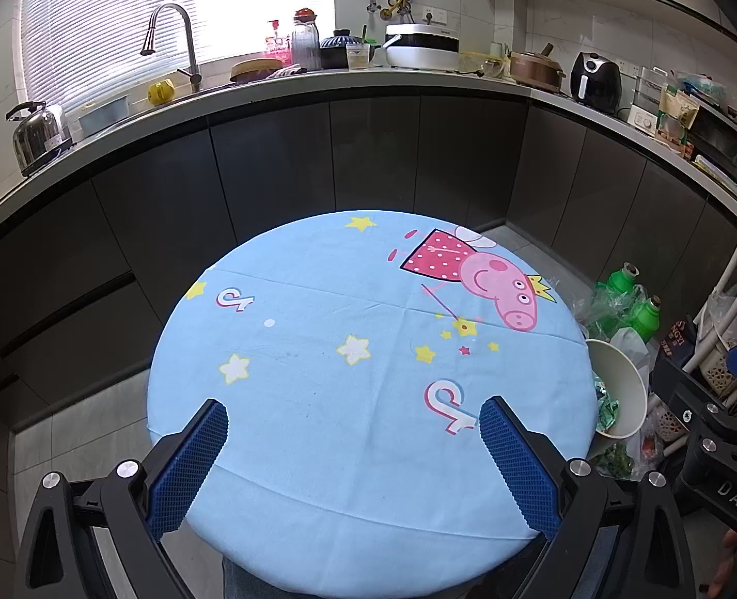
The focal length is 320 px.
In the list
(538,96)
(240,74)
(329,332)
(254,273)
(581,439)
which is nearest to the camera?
(581,439)

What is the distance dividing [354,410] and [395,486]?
0.085 metres

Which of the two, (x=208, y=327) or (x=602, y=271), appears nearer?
(x=208, y=327)

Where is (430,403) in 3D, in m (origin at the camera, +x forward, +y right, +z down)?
(0.299, 0.062, 0.103)

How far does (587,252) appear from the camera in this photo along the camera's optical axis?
48.41 inches

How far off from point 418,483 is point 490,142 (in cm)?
137.0

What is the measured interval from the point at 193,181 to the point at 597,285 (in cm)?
135.4

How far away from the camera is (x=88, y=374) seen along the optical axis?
31.20 inches

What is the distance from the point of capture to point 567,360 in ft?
1.077

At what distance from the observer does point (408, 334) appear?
0.363 m

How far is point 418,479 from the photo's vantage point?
243 millimetres

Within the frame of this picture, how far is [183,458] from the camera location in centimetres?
7.3

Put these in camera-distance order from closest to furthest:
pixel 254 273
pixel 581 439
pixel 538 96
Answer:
pixel 581 439 < pixel 254 273 < pixel 538 96

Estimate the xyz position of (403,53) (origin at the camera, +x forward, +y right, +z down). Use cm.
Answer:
(99.3, 15.1, -99.5)

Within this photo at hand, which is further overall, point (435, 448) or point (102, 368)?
point (102, 368)

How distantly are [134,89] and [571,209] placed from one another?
1.936 metres

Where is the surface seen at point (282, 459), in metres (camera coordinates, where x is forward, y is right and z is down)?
(0.255, -0.077, 0.144)

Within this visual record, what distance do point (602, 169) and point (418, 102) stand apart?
83.4 centimetres

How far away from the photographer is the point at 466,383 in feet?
1.031

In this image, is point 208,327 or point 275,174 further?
point 275,174

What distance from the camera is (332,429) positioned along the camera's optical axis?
0.915ft

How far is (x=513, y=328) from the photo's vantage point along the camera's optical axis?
1.209ft

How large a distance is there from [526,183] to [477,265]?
4.136ft
